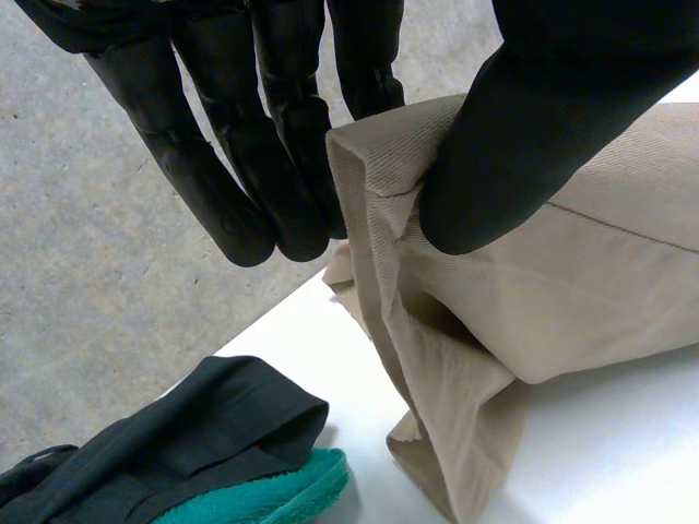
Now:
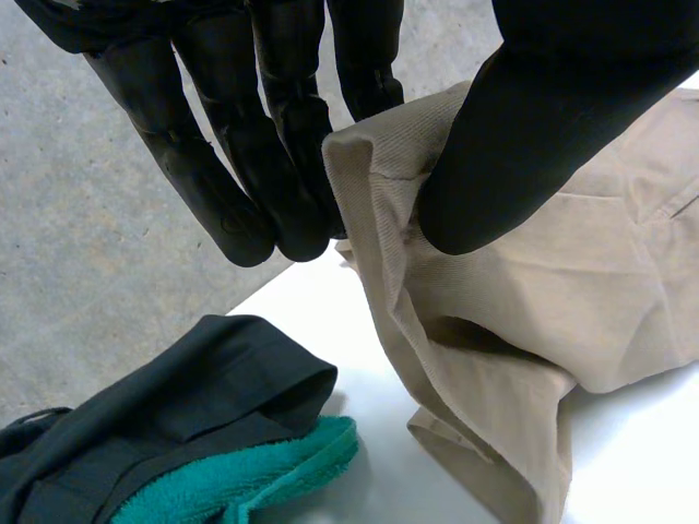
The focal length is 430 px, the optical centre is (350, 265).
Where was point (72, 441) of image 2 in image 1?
[85, 479]
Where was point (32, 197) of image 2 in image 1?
[37, 240]
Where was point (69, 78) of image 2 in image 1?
[75, 129]
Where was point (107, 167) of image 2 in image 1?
[109, 210]
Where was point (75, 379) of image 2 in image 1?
[75, 414]
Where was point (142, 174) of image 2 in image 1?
[142, 215]
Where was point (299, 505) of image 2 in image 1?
out of view
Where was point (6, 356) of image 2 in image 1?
[8, 393]
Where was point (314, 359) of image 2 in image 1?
[306, 395]
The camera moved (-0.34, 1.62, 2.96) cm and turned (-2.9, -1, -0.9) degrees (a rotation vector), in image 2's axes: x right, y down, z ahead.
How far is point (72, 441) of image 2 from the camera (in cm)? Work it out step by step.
Same point in image 1: (85, 479)
Lens distortion: small
Without the rotation = (85, 479) rotated by (2.9, 1, 0.9) degrees = (98, 446)
Shift in x = 98 - 72 = 26 px
Pixels from centre = 98 - 350 = -252 px
Depth = (focal length × move right - pixels from centre × move ahead) / shift = (430 × (-0.34) - (-252) × 2.96) / 26 = (-146.2 - (-745.92)) / 26 = 599.72 / 26 = 23.1 cm
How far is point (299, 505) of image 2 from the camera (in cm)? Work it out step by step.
Same point in image 1: out of view, so can't triangulate
Depth ≈ 25.6 cm
